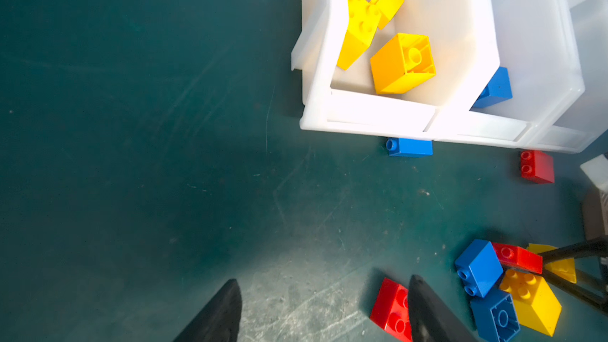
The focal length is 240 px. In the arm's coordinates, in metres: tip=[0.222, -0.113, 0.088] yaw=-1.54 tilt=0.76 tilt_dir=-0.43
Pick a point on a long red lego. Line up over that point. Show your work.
Long red lego: pixel (388, 316)
Spot straight below the gripper: (277, 245)
Gap right in the image: about 0.080 m
Gap up in the image: about -0.048 m
Image right, in the arm's axes = (cos(yaw), sin(yaw)) = (cos(-1.54), sin(-1.54)) = (0.031, -1.000)
Image up, in the arm's axes = (-sin(yaw), cos(yaw)) = (1.000, 0.031)
Move = gap right * image right + gap up * image up = 0.080 * (0.031, -1.000) + (-0.048) * (1.000, 0.031) = (-0.046, -0.081) m
New position = tip + move = (0.222, -0.113) + (-0.046, -0.081) = (0.176, -0.194) m
Distance to move = sqrt((-0.046)^2 + (-0.081)^2) = 0.093 m
Lined up before the move (within 0.02 m)? 0.093 >= 0.02, so no
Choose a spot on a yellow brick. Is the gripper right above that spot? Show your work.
Yellow brick: pixel (535, 301)
Spot straight below the gripper: (277, 245)
Gap right in the image: about 0.232 m
Gap up in the image: about -0.057 m
Image right, in the arm's axes = (cos(yaw), sin(yaw)) = (cos(-1.54), sin(-1.54)) = (0.031, -1.000)
Image up, in the arm's axes = (-sin(yaw), cos(yaw)) = (1.000, 0.031)
Move = gap right * image right + gap up * image up = 0.232 * (0.031, -1.000) + (-0.057) * (1.000, 0.031) = (-0.050, -0.234) m
New position = tip + move = (0.222, -0.113) + (-0.050, -0.234) = (0.172, -0.347) m
Distance to move = sqrt((-0.050)^2 + (-0.234)^2) = 0.239 m
Lined up (within 0.02 m)? 0.239 >= 0.02, so no
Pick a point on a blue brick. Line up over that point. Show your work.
Blue brick: pixel (478, 265)
Spot straight below the gripper: (277, 245)
Gap right in the image: about 0.181 m
Gap up in the image: about -0.028 m
Image right, in the arm's axes = (cos(yaw), sin(yaw)) = (cos(-1.54), sin(-1.54)) = (0.031, -1.000)
Image up, in the arm's axes = (-sin(yaw), cos(yaw)) = (1.000, 0.031)
Move = gap right * image right + gap up * image up = 0.181 * (0.031, -1.000) + (-0.028) * (1.000, 0.031) = (-0.022, -0.182) m
New position = tip + move = (0.222, -0.113) + (-0.022, -0.182) = (0.200, -0.295) m
Distance to move = sqrt((-0.022)^2 + (-0.182)^2) = 0.183 m
Lined up before the move (within 0.02 m)? 0.183 >= 0.02, so no
